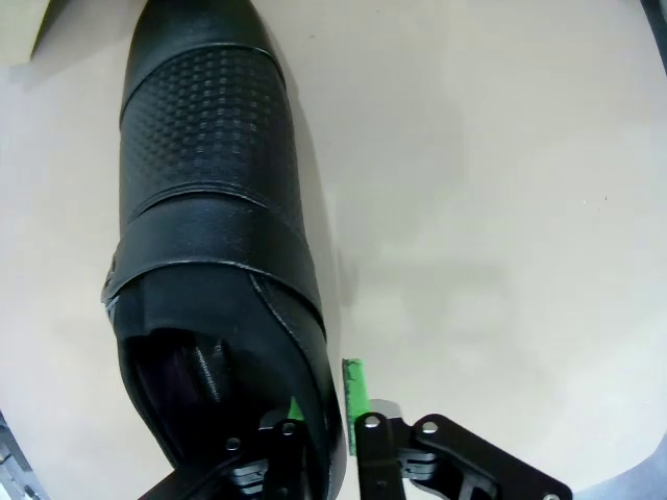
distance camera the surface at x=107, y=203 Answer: 197 mm
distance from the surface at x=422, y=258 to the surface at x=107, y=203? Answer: 183 mm
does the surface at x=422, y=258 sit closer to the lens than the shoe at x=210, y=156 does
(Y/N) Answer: N
